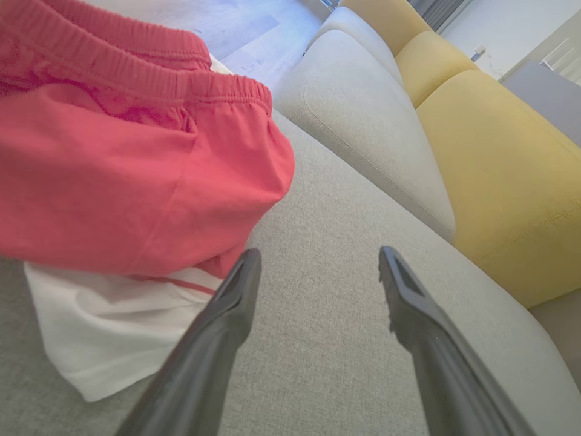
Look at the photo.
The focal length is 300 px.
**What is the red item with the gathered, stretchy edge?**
It is a piece of clothing with an elastic waistband, probably shorts or pants.

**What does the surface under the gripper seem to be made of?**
It seems to be made of grey woven fabric.

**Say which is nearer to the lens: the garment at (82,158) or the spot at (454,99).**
the garment at (82,158)

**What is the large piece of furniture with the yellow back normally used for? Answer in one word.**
Sitting

